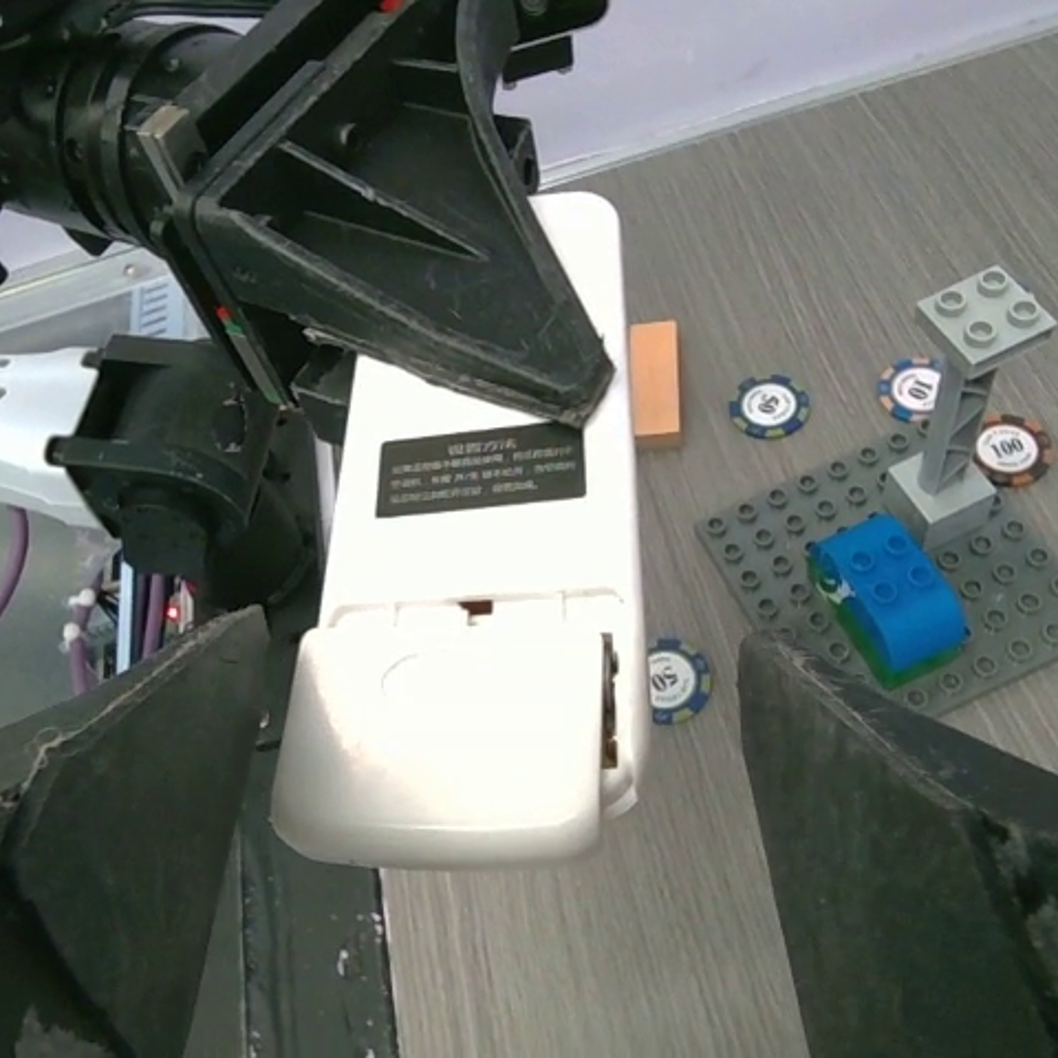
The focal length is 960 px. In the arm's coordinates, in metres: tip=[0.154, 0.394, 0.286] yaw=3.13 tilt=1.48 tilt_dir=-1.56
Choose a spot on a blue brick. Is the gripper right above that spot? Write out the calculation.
Blue brick: at (871, 567)
Going straight down, the gripper lands at: (496, 639)
Error right in the image ≈ 0.102 m
Error up in the image ≈ 0.131 m
Image right, in the arm's axes = (cos(yaw), sin(yaw)) = (cos(3.13), sin(3.13)) = (-1.000, 0.012)
Image up, in the arm's axes = (-sin(yaw), cos(yaw)) = (-0.012, -1.000)
Move = error right × image right + error up × image up = 0.102 × (-1.000, 0.012) + 0.131 × (-0.012, -1.000) = (-0.104, -0.130) m
New position = tip + move = (0.154, 0.394) + (-0.104, -0.130) = (0.050, 0.264) m
Length of the move = √((-0.104)² + (-0.130)²) = 0.166 m
Lined up (within 0.02 m)? 0.166 ≥ 0.02, so no
